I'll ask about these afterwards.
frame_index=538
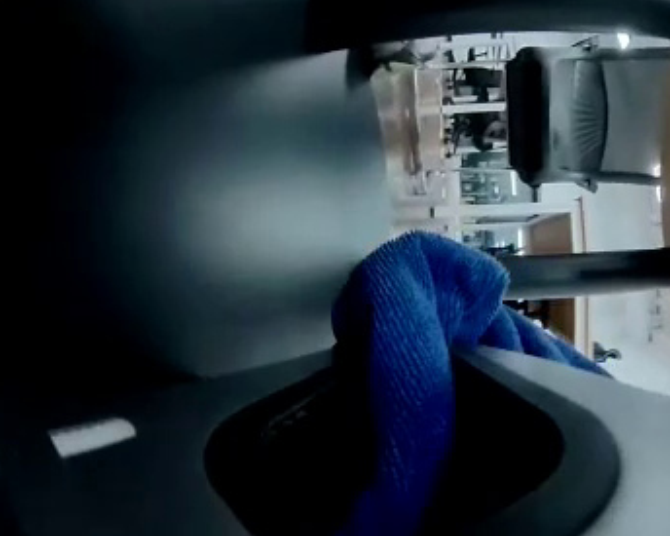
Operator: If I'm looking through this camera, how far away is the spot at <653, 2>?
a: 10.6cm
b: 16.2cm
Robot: a
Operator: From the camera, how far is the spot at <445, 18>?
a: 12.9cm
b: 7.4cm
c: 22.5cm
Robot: c
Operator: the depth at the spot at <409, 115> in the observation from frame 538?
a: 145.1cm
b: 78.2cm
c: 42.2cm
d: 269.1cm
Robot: b
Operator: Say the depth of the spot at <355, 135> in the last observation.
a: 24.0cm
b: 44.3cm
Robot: b
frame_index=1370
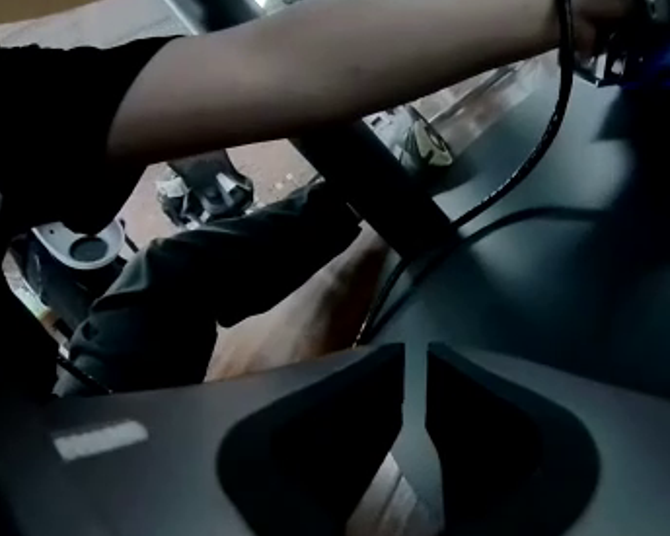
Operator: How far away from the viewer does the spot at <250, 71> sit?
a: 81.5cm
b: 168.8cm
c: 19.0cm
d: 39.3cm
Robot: c
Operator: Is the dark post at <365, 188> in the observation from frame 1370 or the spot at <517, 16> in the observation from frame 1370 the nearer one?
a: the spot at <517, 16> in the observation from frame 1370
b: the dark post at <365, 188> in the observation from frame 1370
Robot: a
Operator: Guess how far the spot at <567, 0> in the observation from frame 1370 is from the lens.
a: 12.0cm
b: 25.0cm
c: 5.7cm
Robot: a
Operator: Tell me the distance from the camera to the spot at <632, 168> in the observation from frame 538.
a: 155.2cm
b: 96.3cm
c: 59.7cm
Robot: c
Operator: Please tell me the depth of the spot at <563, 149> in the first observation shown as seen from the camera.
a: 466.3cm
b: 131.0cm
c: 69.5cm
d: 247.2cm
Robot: c
